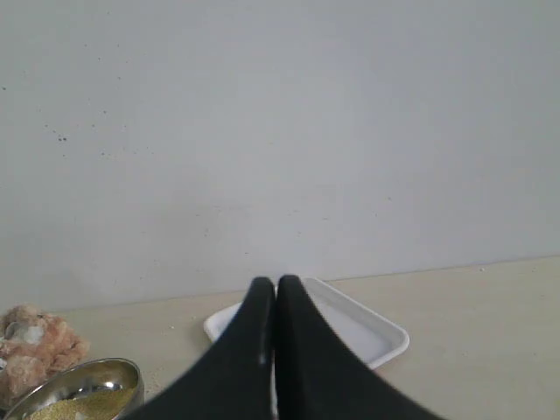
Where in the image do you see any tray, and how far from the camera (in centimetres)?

(x=385, y=337), 53 centimeters

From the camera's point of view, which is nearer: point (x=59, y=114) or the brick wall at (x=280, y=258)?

Brick wall not found.

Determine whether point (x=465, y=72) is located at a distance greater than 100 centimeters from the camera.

Nope.

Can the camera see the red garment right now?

Nope.

